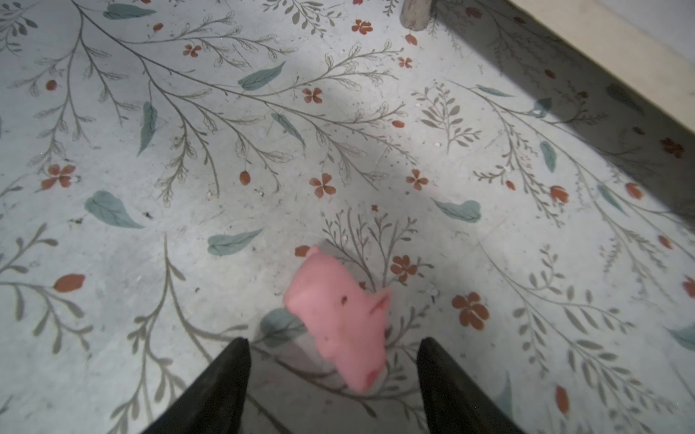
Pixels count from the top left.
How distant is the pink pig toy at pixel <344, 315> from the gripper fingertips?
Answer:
0.9 inches
